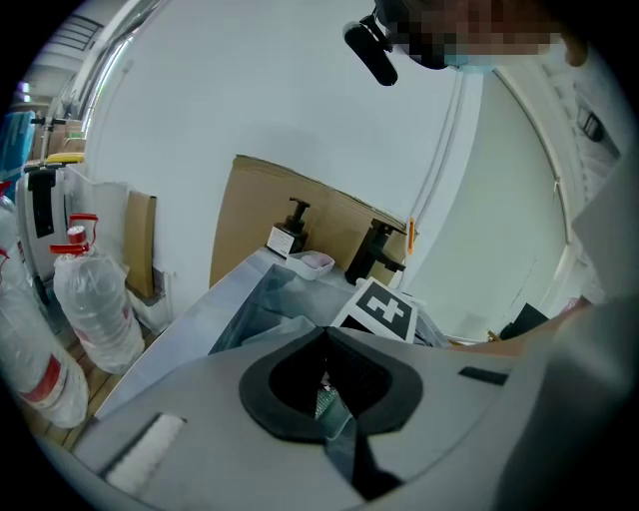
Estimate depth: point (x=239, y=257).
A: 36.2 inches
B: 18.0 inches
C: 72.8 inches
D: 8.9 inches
B
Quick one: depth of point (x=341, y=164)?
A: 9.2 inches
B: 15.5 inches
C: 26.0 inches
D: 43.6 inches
B
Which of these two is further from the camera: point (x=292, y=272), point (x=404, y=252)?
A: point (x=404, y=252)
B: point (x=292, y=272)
A
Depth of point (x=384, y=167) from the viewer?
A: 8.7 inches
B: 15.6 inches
B
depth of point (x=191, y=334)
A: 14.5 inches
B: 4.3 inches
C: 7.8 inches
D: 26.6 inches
B
